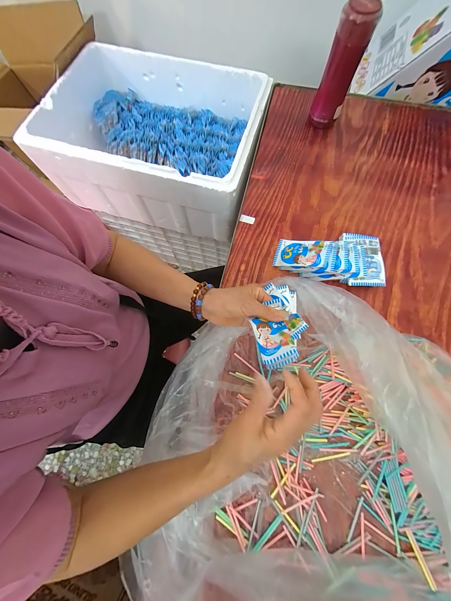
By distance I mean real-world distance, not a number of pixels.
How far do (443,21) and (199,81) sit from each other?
0.579 metres

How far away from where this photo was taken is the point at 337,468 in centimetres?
34.0

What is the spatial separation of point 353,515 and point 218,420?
24.8cm

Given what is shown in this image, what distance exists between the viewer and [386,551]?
12.24 inches

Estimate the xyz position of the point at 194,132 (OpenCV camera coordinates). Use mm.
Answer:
(-99, -532, 666)

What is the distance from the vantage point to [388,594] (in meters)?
0.292

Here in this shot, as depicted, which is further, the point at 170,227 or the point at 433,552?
the point at 170,227

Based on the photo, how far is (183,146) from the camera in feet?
2.150

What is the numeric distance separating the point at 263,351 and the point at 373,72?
2.749 feet

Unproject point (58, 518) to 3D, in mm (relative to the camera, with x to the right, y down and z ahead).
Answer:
(-174, 227, 218)

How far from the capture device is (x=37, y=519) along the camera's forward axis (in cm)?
20.5

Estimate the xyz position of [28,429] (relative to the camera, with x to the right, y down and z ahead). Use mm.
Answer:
(-182, 119, 194)

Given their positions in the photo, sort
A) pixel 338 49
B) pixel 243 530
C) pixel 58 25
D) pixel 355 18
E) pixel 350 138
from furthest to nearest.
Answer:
pixel 58 25 > pixel 350 138 > pixel 338 49 > pixel 355 18 > pixel 243 530

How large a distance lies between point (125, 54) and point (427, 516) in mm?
1251

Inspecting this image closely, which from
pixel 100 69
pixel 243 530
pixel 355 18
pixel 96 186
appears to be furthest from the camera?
pixel 100 69

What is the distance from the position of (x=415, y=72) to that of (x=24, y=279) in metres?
0.890

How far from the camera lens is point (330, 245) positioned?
1.320 ft

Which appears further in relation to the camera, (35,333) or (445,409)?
(445,409)

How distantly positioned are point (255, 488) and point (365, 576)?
183 mm

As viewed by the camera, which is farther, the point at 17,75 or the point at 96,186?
the point at 17,75

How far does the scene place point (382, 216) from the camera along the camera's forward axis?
46.3 centimetres

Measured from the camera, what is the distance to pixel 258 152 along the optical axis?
51.2cm

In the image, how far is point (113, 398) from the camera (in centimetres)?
36.3
